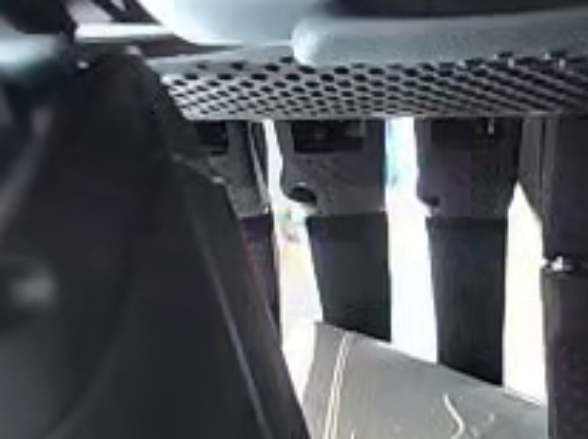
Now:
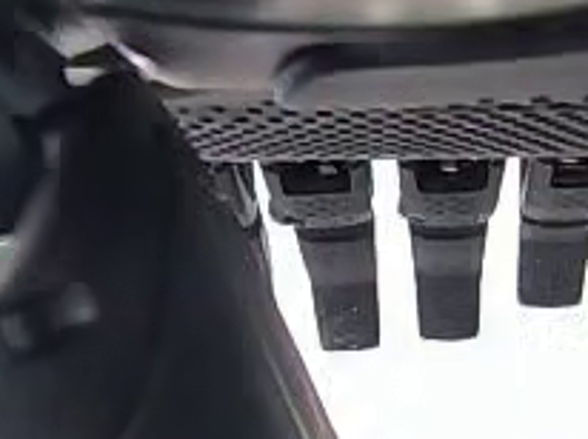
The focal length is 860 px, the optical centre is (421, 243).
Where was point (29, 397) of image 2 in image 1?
on the gripper
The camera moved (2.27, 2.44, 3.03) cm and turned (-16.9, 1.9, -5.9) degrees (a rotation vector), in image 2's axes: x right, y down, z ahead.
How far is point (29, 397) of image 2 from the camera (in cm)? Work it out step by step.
In image 1: it moves with the camera, so can't triangulate
Estimated depth: about 5.7 cm
